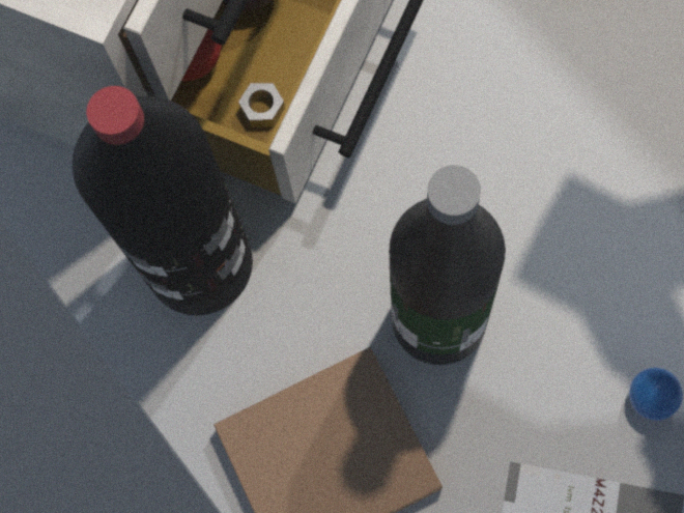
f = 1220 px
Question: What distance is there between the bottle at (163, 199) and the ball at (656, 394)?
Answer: 40.3 centimetres.

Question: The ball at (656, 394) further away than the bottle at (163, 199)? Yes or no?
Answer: Yes.

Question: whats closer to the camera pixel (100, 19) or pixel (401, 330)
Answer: Pixel (100, 19).

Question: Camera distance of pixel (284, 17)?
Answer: 103.8 centimetres.

